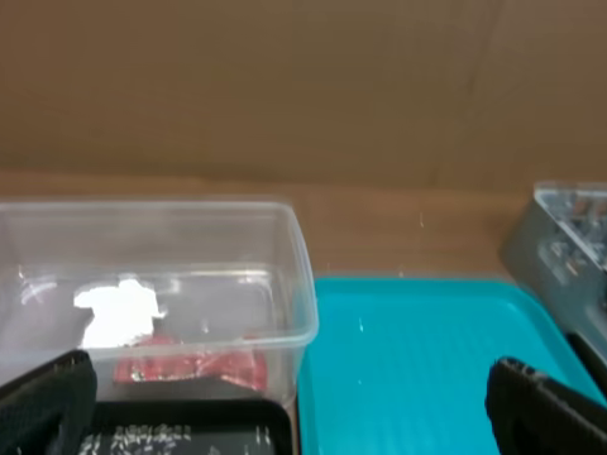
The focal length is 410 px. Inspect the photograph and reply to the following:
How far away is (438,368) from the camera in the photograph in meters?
0.430

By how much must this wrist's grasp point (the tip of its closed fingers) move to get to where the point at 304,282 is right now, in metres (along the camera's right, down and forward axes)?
(0.004, 0.015, 0.273)

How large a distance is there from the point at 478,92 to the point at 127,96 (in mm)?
515

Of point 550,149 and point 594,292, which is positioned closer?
point 594,292

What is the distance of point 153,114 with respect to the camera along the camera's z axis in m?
0.598

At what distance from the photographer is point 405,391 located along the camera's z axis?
15.95 inches

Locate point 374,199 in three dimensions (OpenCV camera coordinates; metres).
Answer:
(0.116, -0.046, 0.676)

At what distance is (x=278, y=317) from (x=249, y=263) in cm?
7.9

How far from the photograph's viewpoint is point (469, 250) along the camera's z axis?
1.963ft

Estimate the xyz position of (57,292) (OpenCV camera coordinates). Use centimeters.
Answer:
(-27.3, 7.2, 44.5)

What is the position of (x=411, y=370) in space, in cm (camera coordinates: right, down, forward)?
(11.1, 14.8, 42.4)

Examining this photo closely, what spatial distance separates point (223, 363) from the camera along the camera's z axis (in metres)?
0.318

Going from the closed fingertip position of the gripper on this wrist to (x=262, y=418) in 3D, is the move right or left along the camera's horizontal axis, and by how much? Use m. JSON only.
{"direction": "left", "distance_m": 0.032}

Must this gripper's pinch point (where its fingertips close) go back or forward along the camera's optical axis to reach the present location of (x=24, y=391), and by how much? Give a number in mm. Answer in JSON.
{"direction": "back", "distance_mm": 25}

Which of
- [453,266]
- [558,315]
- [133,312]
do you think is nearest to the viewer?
[133,312]

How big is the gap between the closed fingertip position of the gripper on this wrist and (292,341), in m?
0.224

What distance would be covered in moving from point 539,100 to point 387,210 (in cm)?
28.4

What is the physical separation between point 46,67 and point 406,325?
57.5 centimetres

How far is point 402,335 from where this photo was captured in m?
0.459

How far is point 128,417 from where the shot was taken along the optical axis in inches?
13.24

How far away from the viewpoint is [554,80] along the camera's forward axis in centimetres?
61.5

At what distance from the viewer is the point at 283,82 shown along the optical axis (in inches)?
23.00

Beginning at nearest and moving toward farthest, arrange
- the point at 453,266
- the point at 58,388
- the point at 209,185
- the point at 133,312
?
the point at 58,388 < the point at 133,312 < the point at 453,266 < the point at 209,185

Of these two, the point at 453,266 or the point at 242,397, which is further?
the point at 453,266

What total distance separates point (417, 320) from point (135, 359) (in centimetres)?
31.3

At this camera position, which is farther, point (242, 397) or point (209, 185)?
point (209, 185)

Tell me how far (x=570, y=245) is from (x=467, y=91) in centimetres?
27.1
